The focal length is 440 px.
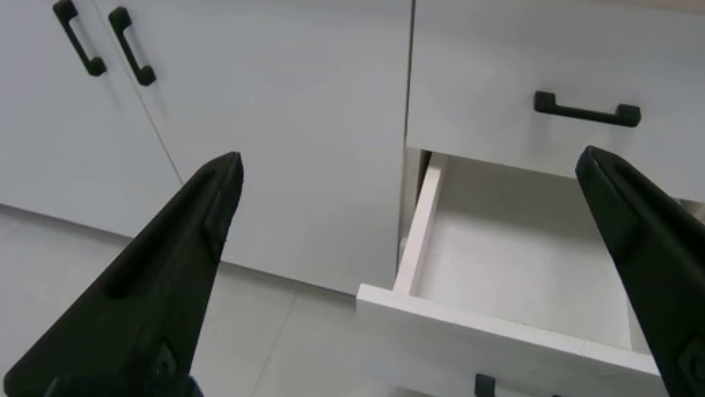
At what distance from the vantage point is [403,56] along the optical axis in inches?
18.49

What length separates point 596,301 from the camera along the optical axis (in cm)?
60.5

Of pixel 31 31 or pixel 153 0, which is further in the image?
pixel 31 31

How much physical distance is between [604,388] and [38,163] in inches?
39.60

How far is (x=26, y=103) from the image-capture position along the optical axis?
75.4cm

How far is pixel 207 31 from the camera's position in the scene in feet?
1.74

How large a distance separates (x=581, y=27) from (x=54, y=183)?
98.0cm

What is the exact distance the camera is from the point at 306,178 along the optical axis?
2.182 feet

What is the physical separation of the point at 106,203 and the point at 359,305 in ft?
2.29

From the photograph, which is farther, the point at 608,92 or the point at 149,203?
the point at 149,203

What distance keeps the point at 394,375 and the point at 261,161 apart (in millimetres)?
355

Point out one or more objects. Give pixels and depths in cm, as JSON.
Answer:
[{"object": "pulled-out white drawer", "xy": [518, 282], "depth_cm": 63.1}]

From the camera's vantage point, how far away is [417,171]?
59.5 centimetres

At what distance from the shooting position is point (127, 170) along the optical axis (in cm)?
80.1

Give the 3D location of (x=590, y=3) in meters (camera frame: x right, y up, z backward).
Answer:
(0.211, 0.173, -0.374)

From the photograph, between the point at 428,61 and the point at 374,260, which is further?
the point at 374,260

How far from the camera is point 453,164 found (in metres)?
0.77

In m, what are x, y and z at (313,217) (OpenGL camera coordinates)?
(-0.064, -0.031, -0.732)
